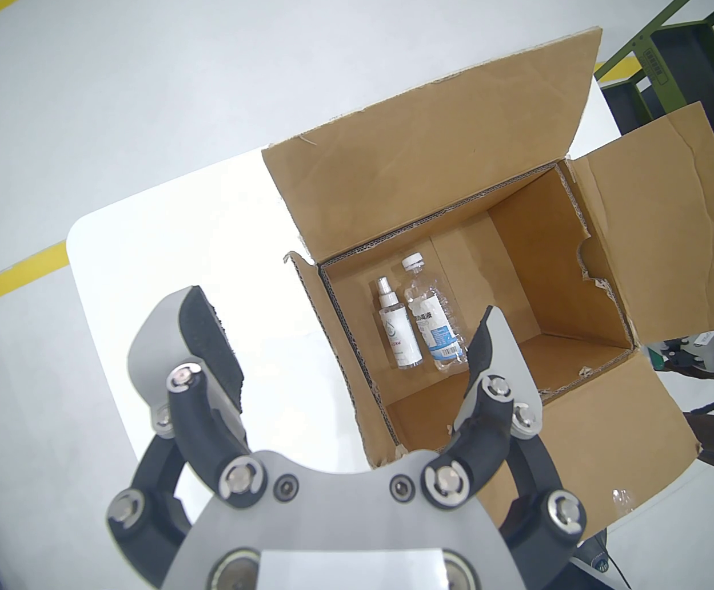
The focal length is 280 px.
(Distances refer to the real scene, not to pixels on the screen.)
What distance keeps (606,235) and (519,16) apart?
1.605 m

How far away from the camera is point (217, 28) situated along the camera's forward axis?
3.495 feet

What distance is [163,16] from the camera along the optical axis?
1.046 meters

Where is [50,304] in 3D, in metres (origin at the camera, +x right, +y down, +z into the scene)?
(-1.256, 0.037, 0.998)

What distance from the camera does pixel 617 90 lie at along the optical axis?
3.210ft

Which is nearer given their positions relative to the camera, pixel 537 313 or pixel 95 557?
pixel 537 313

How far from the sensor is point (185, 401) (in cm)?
7.3

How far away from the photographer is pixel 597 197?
292 mm

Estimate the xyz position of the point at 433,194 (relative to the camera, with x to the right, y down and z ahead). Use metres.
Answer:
(0.075, -0.098, 0.269)

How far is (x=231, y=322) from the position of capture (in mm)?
427

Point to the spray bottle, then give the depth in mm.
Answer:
(398, 333), 403 mm

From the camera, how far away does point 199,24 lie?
1.059m

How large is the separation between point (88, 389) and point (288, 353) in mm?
1160

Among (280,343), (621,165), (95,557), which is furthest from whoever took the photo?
(95,557)

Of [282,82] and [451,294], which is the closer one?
[451,294]

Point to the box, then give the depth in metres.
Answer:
[449,179], 0.263 metres

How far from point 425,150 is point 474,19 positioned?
1547mm

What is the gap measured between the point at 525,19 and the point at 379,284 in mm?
1685

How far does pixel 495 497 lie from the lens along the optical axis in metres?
0.253
